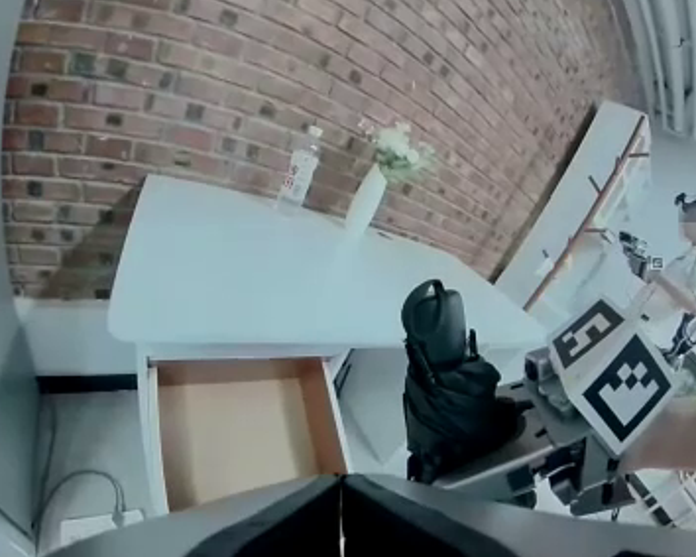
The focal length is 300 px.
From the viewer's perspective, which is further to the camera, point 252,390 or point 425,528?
point 252,390

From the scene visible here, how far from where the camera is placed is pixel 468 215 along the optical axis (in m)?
1.34

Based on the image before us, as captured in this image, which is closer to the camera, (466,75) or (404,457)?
(466,75)

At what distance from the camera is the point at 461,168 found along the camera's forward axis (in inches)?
45.56

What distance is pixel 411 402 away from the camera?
0.20 meters

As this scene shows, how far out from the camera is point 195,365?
41.7cm

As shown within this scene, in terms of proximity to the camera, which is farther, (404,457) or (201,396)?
(404,457)

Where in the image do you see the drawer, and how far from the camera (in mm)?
(238,432), 441 mm

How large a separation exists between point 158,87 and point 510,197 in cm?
150.2

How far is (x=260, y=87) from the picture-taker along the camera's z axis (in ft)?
2.23

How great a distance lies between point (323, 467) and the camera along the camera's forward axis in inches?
18.38

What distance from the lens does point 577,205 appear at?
54.33 inches

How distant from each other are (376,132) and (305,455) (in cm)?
90.2

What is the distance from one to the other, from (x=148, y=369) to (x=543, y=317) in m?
1.68

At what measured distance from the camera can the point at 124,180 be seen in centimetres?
61.6

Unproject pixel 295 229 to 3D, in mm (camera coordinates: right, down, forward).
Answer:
(-121, -117, 696)

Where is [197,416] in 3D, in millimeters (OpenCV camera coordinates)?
(-247, 219, 416)

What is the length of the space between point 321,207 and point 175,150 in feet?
1.49
